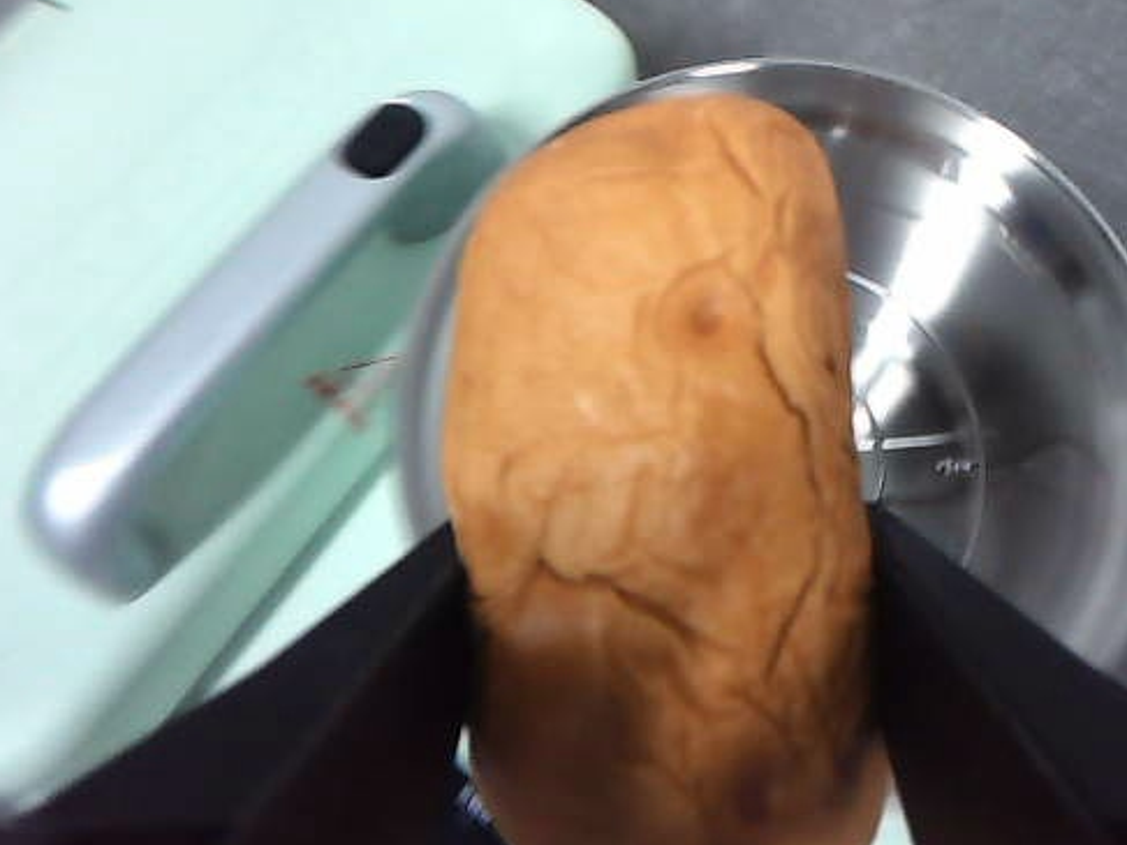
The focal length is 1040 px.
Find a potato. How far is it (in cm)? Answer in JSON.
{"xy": [672, 471], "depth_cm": 10.2}
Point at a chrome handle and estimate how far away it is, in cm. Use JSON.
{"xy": [221, 369], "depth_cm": 23.0}
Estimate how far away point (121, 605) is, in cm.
24.4
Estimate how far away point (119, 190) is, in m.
0.290
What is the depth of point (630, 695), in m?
0.101
